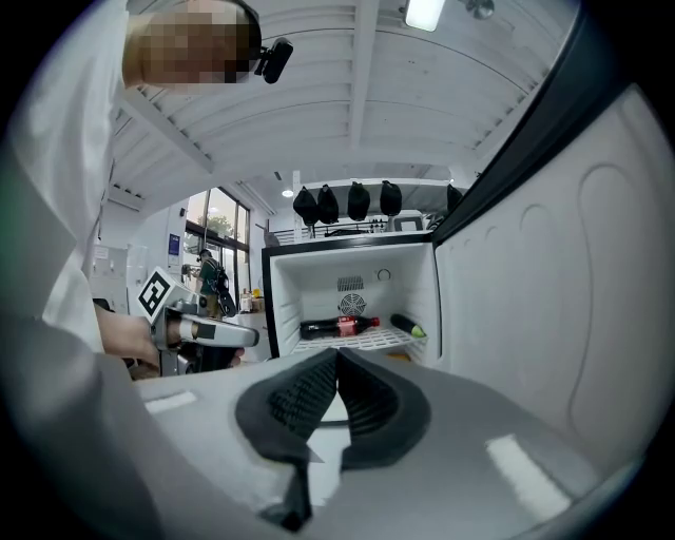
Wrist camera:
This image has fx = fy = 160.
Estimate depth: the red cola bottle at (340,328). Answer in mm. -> 452 mm
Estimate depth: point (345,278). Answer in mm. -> 551 mm
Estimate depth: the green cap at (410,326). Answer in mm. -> 416 mm
